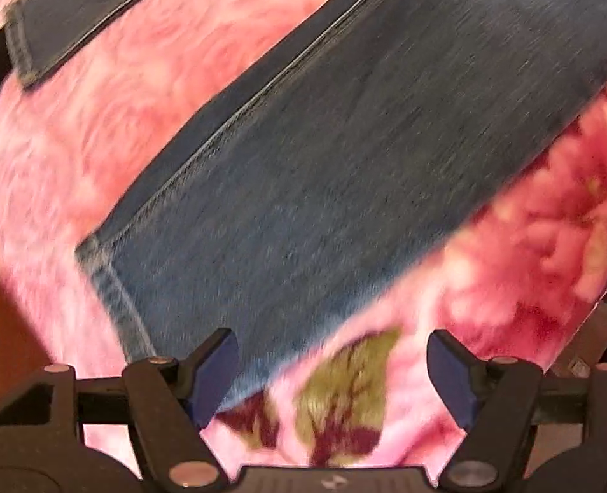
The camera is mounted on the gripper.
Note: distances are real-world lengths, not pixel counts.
Measure pixel x=200, y=107 to pixel x=509, y=127, straight line. Reply in plain English.
It comes to 195 millimeters.
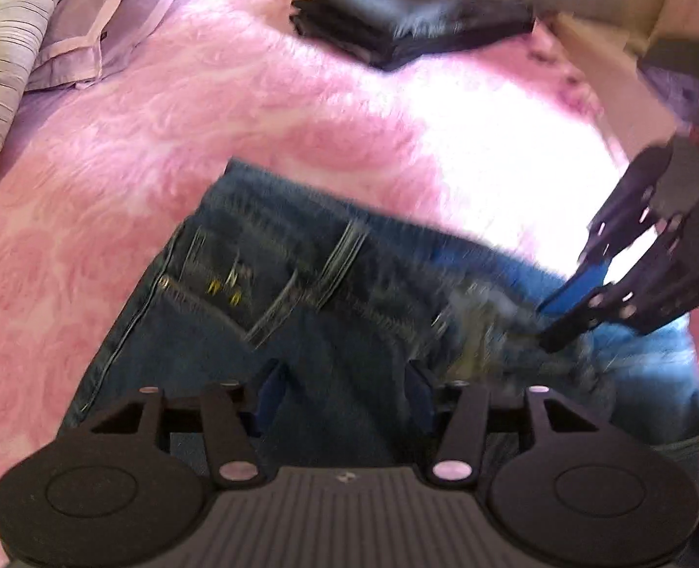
Measure pixel x=546, y=114 to pixel x=559, y=407, straight line. Reply in plain English.
It comes to 406 millimeters.
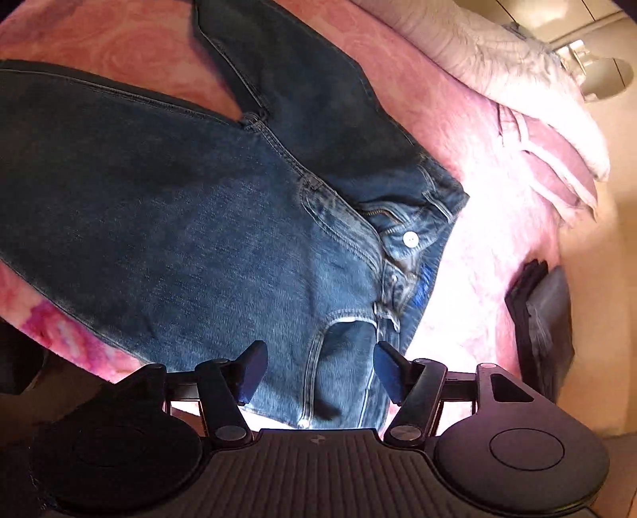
Measure pixel x=346, y=326 to pixel x=496, y=472, straight line. Reply in plain English.
It comes to 240 millimeters.
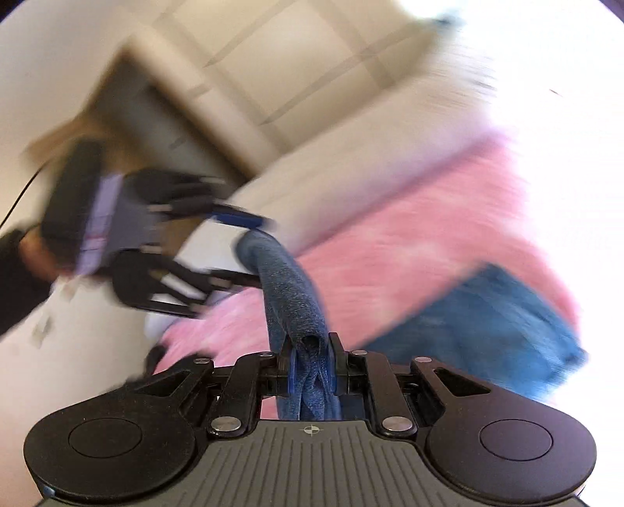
Measure pixel x=385, y=392 to pixel x=299, y=16, straight line. Reply in plain English.
It comes to 2000 millimeters.
